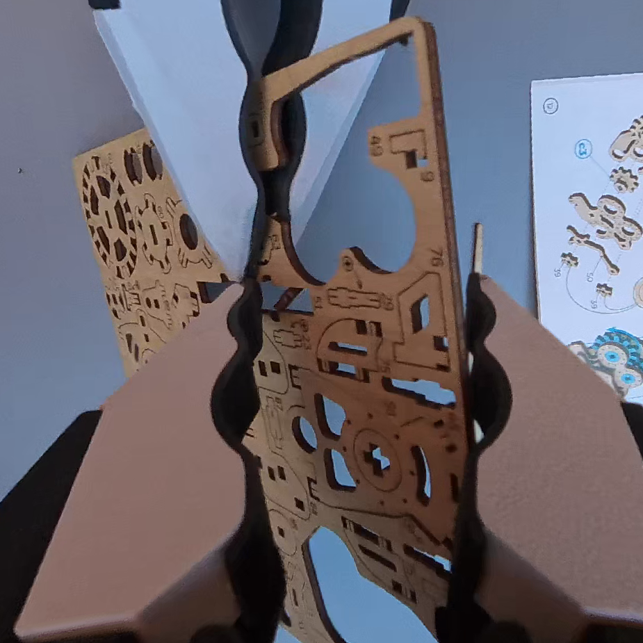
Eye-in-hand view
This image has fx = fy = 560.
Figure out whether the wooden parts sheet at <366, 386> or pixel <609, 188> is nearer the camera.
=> wooden parts sheet at <366, 386>
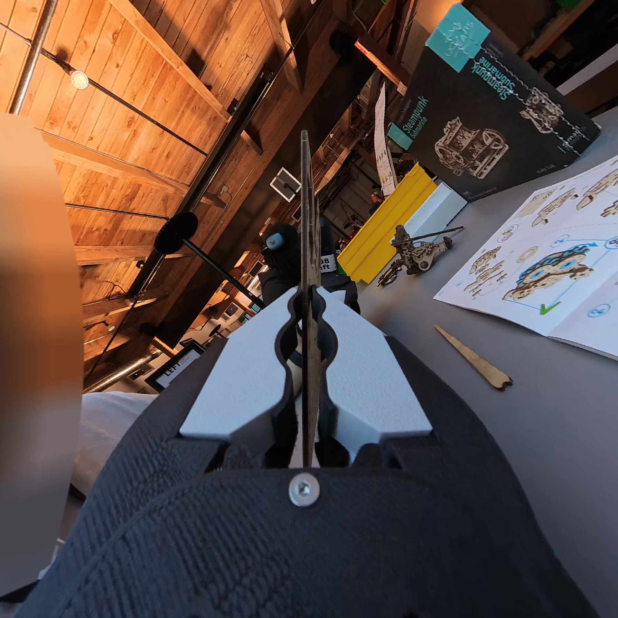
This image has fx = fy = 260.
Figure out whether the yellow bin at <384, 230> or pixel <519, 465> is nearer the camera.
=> pixel <519, 465>
